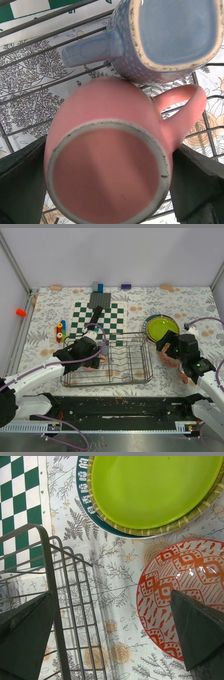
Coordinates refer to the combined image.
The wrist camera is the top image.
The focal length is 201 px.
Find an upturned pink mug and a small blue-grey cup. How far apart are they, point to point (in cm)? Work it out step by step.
Upturned pink mug: pixel (109, 154), depth ≈ 9.3 cm
Small blue-grey cup: pixel (165, 42), depth ≈ 9.2 cm
Gap across the image ≈ 5.8 cm
Depth gap = 9.3 − 9.2 = 0.1 cm
Distance = √(gap across the image² + depth gap²) = √(5.8² + 0.1²) = 5.8 cm
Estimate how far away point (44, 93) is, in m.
0.209
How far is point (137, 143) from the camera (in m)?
0.091
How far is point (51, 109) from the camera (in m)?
0.213
